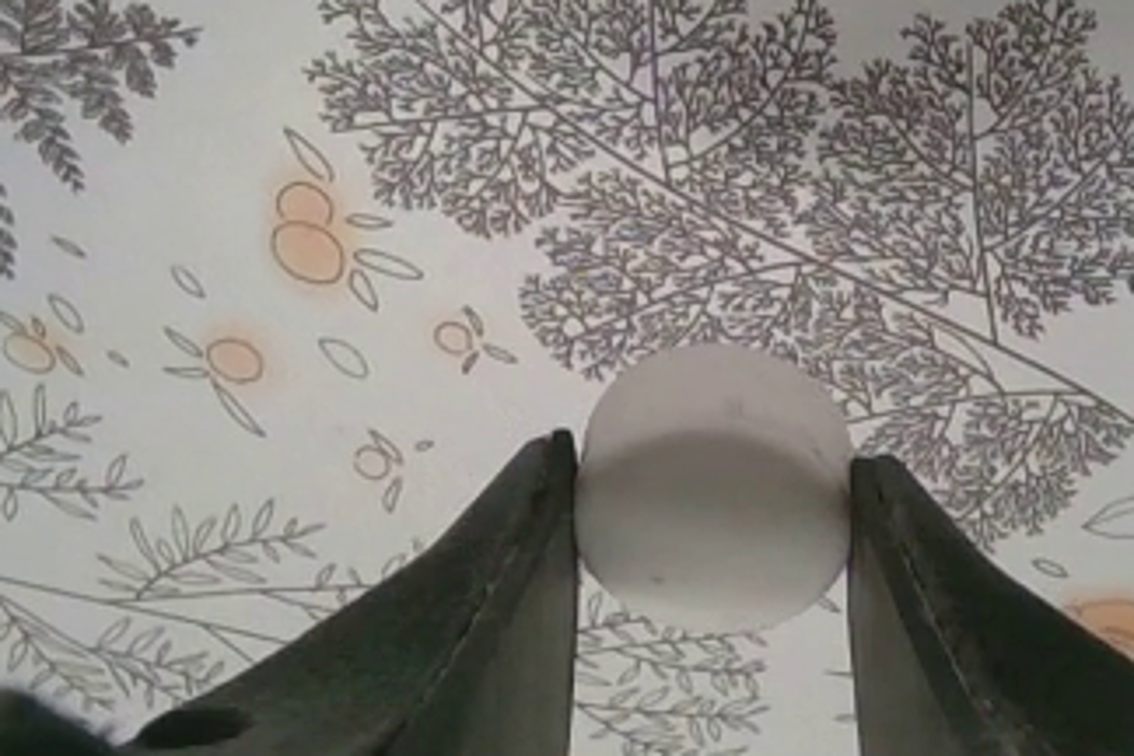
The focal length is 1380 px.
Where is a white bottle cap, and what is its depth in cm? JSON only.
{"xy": [715, 463], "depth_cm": 13.5}
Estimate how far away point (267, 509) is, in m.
0.23
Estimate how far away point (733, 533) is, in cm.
13.9
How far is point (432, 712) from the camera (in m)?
0.08
